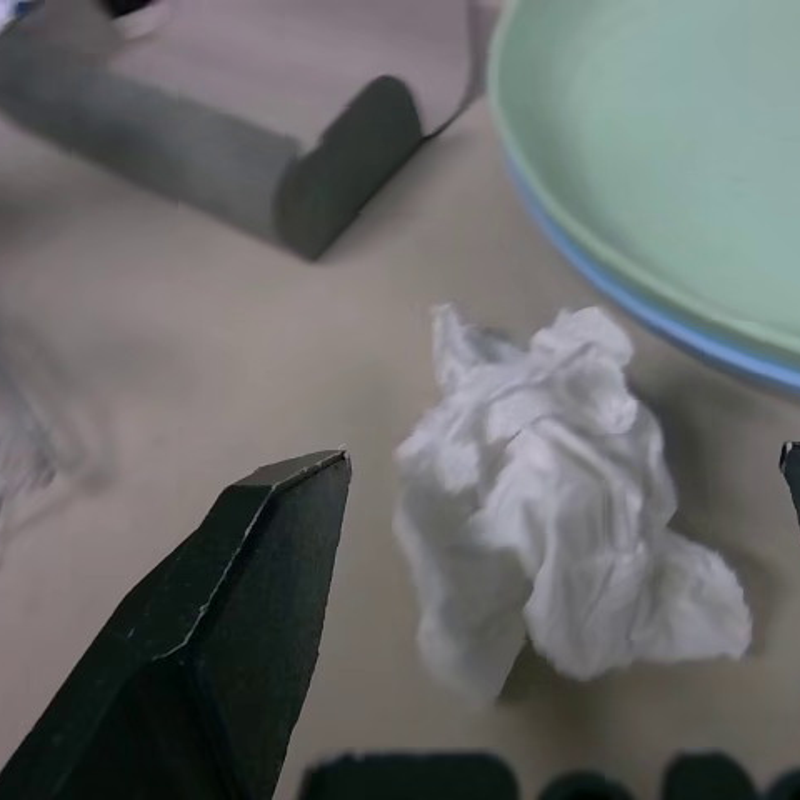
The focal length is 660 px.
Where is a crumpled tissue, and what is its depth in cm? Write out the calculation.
Location: (549, 495)
Edges: (532, 337), (591, 679)
Apparent size = sqrt((591 - 532)^2 + (679 - 337)^2) = 347 px
Real size ≈ 5.7 cm
Distance from the camera = focal length * real size / apparent size = 660 * 5.7 / 347 = 10.8 cm
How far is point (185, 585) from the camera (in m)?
0.064
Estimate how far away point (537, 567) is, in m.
0.103
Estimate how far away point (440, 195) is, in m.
0.186
